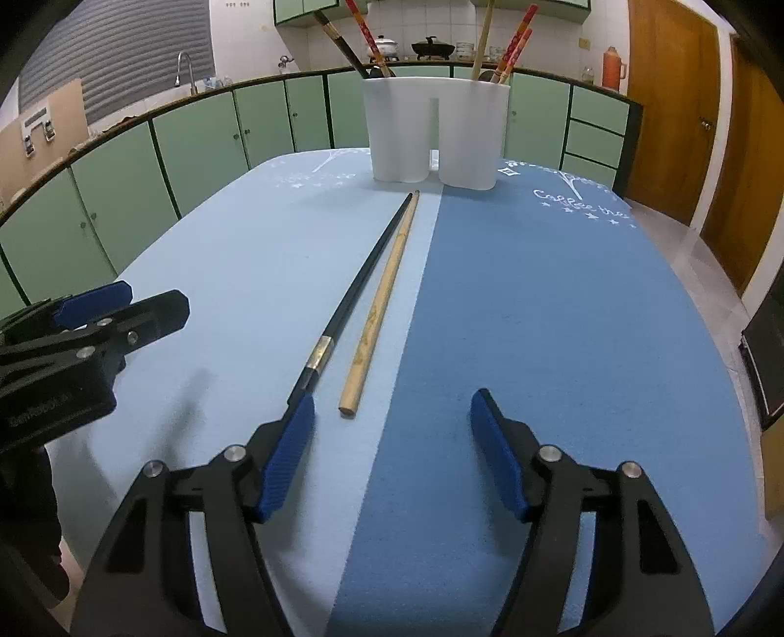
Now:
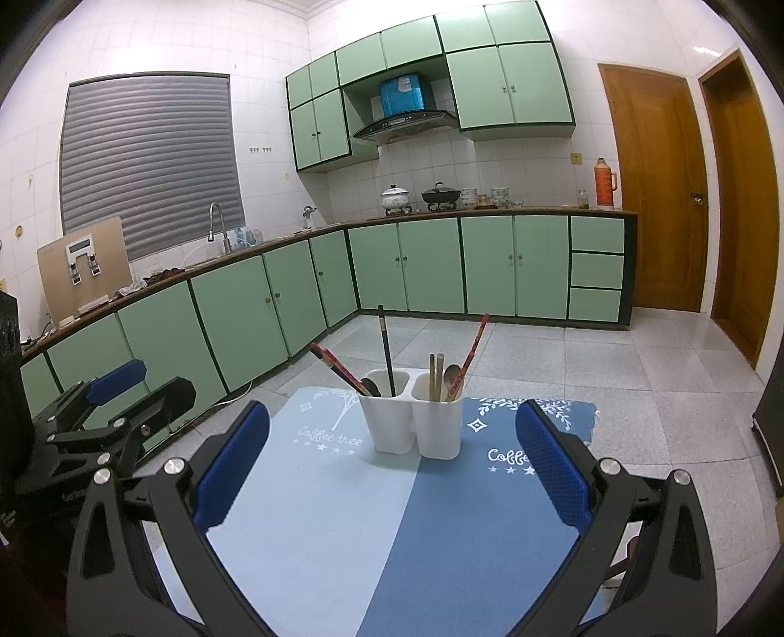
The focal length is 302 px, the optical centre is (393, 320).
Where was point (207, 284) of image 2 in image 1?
[170, 123]
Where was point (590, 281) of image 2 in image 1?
[585, 151]
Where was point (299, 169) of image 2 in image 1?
[278, 22]
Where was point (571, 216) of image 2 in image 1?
[574, 85]
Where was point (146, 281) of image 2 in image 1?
[104, 132]
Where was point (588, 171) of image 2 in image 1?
[595, 59]
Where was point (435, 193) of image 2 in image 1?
[427, 44]
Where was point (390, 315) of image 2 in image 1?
hidden
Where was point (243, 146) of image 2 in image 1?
[219, 2]
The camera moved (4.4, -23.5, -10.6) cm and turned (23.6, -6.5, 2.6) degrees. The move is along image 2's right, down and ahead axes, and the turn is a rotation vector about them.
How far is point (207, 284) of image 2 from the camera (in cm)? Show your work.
In image 1: (170, 123)
Lens distortion: too large to triangulate
Depth ~ 135.8 cm
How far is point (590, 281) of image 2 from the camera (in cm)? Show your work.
In image 1: (585, 151)
Lens distortion: too large to triangulate
Depth ~ 160.8 cm
